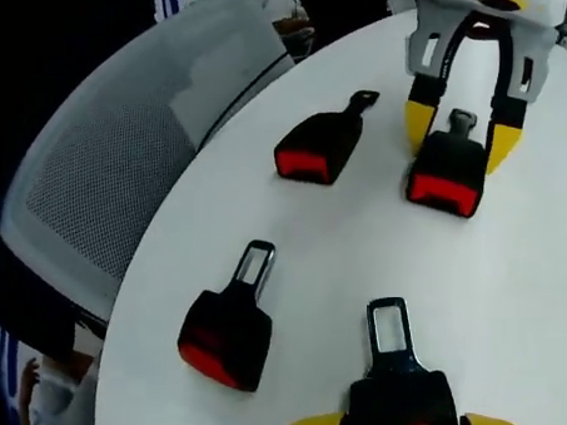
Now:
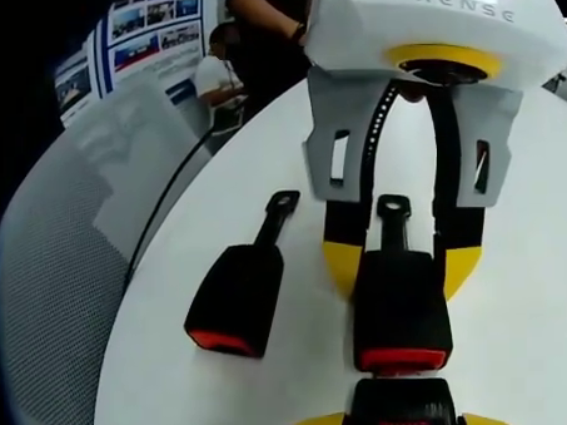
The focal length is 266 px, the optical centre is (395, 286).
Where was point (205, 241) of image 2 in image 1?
[289, 115]
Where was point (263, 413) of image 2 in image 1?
[324, 221]
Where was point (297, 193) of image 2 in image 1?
[377, 93]
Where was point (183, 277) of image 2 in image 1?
[265, 136]
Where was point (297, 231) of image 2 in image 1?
[372, 117]
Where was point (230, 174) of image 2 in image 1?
[312, 78]
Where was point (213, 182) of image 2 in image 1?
[295, 81]
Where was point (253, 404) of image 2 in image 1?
[317, 215]
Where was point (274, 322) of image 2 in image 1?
[347, 166]
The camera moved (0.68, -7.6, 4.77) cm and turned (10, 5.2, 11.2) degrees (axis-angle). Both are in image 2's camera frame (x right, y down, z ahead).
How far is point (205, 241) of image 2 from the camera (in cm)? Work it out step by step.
Same point in image 1: (289, 115)
Lens distortion: too large to triangulate
Depth: about 19.6 cm
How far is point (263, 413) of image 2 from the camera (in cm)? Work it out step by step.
Same point in image 1: (324, 221)
Lens distortion: too large to triangulate
Depth: about 12.8 cm
